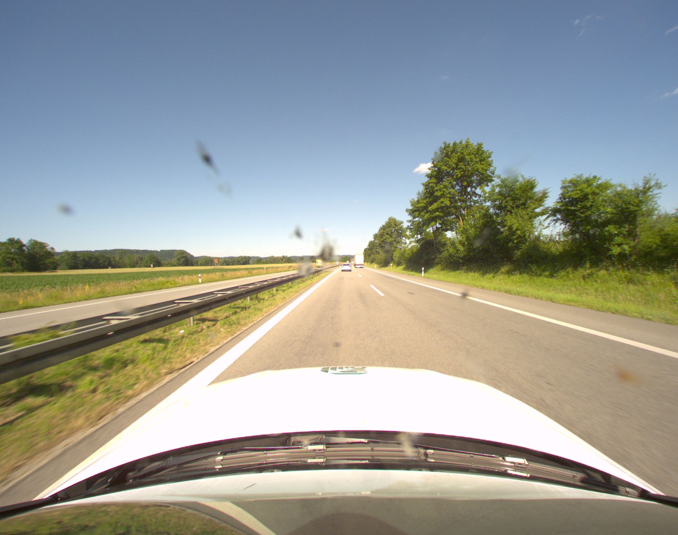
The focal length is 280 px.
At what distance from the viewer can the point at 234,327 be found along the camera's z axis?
6547 millimetres

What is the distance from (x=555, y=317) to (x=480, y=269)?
726 inches

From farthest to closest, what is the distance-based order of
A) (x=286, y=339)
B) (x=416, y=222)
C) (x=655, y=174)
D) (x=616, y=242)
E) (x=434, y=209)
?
(x=416, y=222) > (x=434, y=209) > (x=616, y=242) > (x=655, y=174) > (x=286, y=339)

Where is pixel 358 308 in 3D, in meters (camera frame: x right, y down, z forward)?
(0.65, 1.36, 9.37)

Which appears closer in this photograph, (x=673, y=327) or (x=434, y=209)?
(x=673, y=327)

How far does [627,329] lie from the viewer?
20.2ft

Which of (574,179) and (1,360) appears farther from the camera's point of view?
(574,179)

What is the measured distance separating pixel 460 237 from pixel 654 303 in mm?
18555

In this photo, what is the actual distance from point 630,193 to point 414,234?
29.8 meters

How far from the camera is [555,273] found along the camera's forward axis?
1590 centimetres

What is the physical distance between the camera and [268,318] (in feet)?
25.5

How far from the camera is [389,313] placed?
824 centimetres

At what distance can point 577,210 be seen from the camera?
14.3m

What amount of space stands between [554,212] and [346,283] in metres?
13.0

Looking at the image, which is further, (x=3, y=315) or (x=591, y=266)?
(x=591, y=266)

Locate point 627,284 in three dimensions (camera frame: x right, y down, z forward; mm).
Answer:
(12011, 708, 11594)

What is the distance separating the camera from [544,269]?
1702cm

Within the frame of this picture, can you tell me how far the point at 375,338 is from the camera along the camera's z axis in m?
5.69

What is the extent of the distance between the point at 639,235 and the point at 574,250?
10.9 feet

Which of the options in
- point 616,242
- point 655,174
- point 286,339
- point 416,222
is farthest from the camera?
point 416,222

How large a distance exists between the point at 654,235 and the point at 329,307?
1373cm

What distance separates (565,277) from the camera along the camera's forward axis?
15.0 m

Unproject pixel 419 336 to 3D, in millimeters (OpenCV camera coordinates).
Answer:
(1634, 1388, 5719)
